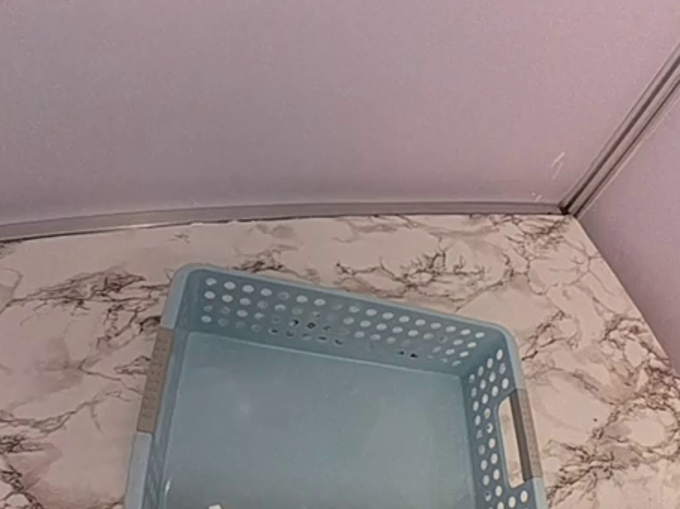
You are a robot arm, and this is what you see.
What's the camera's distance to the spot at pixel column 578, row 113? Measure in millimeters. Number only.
654
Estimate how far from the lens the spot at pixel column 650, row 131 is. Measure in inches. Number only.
27.0
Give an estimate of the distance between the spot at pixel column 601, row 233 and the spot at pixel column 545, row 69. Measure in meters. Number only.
0.347
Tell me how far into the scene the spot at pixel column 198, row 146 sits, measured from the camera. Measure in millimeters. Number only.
500
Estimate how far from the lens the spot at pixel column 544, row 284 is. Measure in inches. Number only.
25.3
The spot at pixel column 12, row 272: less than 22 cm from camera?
No
